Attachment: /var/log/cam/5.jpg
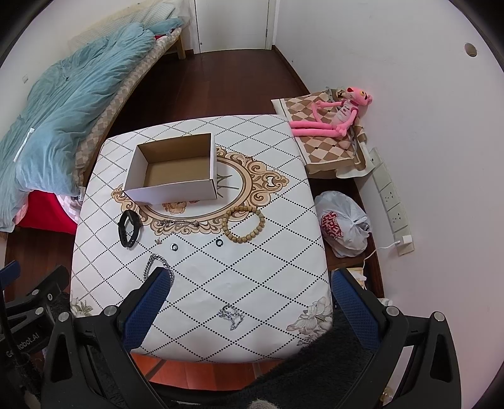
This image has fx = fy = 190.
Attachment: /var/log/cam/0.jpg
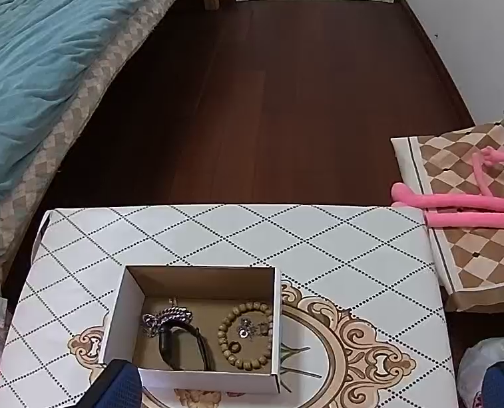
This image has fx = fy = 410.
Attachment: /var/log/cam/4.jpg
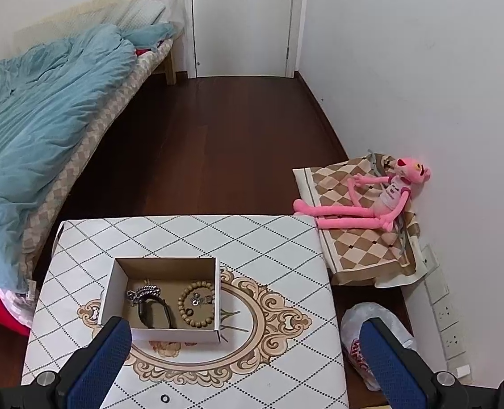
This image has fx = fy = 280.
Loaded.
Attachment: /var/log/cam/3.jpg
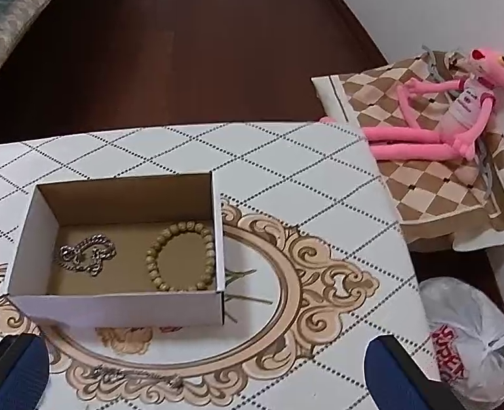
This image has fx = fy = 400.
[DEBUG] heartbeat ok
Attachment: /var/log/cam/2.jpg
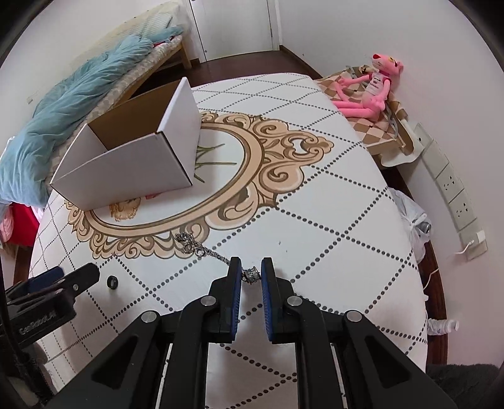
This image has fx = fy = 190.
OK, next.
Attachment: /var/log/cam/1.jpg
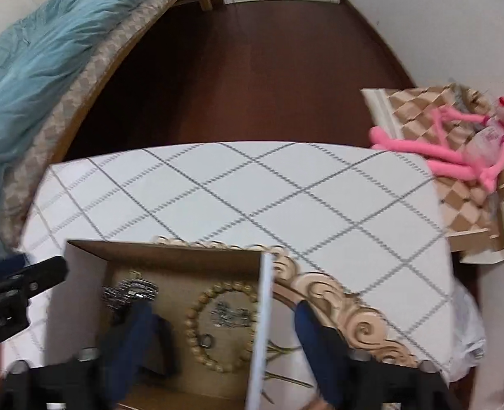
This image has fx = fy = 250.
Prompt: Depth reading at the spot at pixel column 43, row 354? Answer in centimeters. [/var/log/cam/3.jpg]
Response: roughly 9.5 centimeters

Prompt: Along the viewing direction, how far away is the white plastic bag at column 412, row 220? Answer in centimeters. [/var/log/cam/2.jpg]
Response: roughly 40.1 centimeters

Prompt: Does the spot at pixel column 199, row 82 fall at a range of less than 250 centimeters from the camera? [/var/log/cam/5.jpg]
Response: yes

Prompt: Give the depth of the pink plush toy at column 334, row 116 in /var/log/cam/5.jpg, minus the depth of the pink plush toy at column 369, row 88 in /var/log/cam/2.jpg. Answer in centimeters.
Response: 26.2 centimeters

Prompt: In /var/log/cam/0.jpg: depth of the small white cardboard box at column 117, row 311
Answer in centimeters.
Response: roughly 42.7 centimeters

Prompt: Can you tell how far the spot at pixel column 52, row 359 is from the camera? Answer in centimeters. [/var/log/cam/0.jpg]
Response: roughly 45.9 centimeters

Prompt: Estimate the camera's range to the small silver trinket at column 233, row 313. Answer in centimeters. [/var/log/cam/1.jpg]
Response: roughly 20.8 centimeters

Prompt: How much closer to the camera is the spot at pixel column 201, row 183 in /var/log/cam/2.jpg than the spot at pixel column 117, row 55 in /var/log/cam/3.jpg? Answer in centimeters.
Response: 125.2 centimeters

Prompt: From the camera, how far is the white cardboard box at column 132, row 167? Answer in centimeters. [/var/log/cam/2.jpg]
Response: roughly 15.1 centimeters

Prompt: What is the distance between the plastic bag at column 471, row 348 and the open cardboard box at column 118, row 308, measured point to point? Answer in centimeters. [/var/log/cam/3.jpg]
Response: roughly 60.4 centimeters

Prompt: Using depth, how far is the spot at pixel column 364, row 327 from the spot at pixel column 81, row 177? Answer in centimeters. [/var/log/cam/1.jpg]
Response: roughly 40.0 centimeters

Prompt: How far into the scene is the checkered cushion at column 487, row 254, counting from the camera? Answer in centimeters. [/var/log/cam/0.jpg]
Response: roughly 74.8 centimeters

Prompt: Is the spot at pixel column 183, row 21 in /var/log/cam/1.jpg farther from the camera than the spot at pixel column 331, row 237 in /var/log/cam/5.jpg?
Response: yes

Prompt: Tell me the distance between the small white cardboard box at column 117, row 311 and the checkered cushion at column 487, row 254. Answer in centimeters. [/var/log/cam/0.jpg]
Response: roughly 71.3 centimeters

